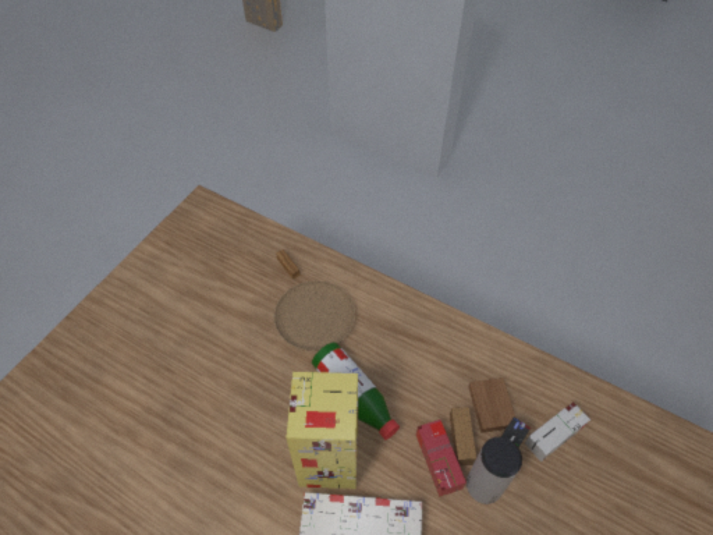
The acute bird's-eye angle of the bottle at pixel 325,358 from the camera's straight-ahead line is 39°.
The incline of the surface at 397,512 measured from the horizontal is 0°.
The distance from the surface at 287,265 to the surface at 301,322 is 113 millimetres.
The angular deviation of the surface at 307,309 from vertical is 90°.
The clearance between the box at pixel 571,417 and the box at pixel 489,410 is 25 millimetres.
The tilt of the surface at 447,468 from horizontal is 0°.
